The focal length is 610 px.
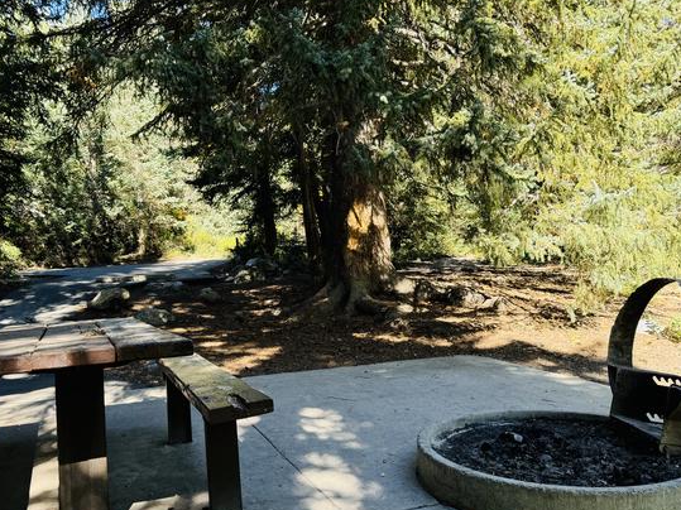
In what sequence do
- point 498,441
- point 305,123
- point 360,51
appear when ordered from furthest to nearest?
point 305,123
point 360,51
point 498,441

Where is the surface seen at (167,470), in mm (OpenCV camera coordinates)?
(-1113, 1385, 3837)

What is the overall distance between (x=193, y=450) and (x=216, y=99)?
4.97 metres

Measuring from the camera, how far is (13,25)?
48.9ft

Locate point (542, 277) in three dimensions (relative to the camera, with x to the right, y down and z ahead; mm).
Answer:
(5042, 563, 15546)

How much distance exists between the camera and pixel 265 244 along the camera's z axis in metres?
19.7

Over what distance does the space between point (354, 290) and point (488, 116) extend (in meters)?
4.37

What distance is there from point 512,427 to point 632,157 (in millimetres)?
5748

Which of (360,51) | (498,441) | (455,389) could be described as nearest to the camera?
(498,441)

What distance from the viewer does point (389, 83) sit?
7.74m

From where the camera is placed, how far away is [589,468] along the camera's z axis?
342 centimetres

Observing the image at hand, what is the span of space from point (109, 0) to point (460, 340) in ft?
28.3

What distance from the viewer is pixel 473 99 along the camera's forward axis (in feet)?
25.4

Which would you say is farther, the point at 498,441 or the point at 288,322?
the point at 288,322

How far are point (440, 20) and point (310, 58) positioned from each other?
2.99 m

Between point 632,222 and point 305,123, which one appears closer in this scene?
point 632,222

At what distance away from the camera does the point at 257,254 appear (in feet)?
66.3

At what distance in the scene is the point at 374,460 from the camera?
397 centimetres

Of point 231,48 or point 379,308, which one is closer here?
point 231,48

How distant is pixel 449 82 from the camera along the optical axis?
764cm

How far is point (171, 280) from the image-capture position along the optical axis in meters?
16.1

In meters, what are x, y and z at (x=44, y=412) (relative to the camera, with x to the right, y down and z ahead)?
(-2.69, 1.43, 5.40)

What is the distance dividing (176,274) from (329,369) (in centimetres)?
1196
